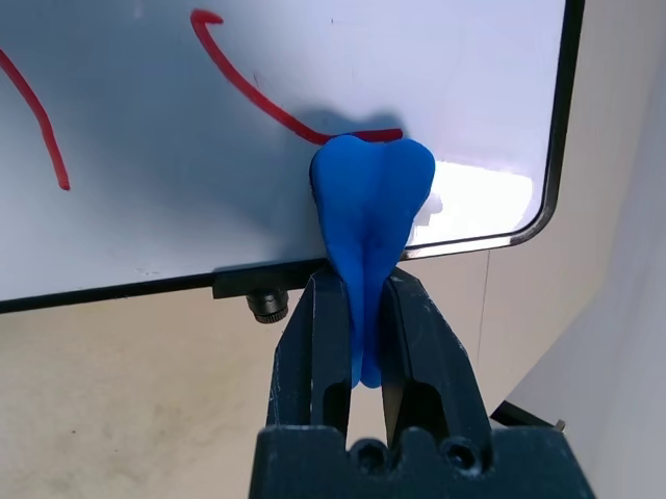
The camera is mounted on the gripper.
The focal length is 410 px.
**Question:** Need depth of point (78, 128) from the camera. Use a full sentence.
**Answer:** Looking through the camera, point (78, 128) is about 11.4 cm away.

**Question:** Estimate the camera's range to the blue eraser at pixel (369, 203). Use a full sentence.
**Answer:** The blue eraser at pixel (369, 203) has a depth from the camera of 11.1 cm.

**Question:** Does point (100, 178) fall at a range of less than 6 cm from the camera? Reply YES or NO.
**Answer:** NO.

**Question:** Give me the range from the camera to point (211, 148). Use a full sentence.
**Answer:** From where the picture was taken, point (211, 148) is about 12.2 cm away.

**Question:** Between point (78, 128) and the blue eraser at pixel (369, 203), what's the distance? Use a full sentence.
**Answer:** The Euclidean distance from point (78, 128) to the blue eraser at pixel (369, 203) measures 8.5 cm.

